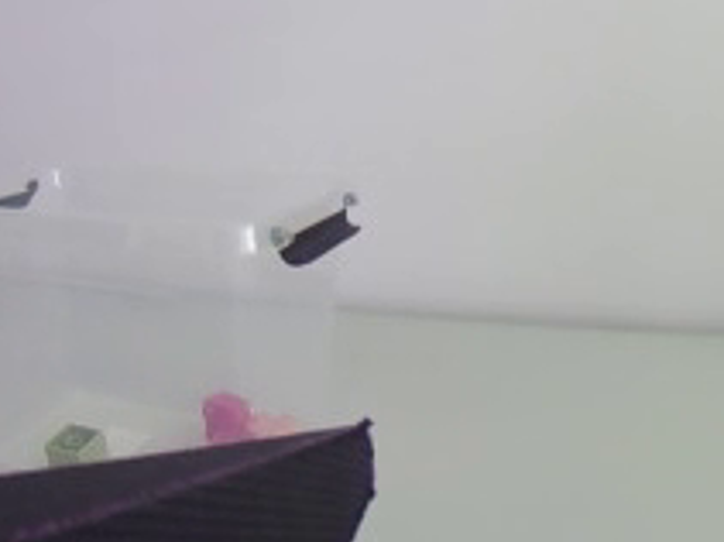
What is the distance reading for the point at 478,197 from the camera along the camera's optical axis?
79.6 cm

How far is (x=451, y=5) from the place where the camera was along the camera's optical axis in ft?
2.489

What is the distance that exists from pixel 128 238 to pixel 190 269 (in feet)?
0.125

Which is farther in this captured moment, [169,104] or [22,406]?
[169,104]

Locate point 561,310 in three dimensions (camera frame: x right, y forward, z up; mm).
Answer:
(208, 799, -42)

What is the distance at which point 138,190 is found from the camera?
587mm

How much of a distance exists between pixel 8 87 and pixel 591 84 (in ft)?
2.421

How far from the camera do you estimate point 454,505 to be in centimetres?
46.1

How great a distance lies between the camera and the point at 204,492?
0.233 feet

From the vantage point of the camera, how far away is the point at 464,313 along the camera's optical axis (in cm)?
83.0

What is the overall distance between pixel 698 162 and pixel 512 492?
42.9 cm

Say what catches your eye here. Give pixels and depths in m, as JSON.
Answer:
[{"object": "container", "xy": [121, 286], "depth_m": 0.407}]

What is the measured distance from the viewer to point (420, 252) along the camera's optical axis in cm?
82.8

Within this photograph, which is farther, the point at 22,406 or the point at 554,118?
the point at 554,118

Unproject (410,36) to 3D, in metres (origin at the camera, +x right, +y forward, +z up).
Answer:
(0.042, 0.778, 0.239)

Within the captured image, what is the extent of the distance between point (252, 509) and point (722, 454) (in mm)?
501

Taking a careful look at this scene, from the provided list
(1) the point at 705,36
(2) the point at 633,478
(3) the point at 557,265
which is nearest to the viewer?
(2) the point at 633,478

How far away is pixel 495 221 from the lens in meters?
0.797
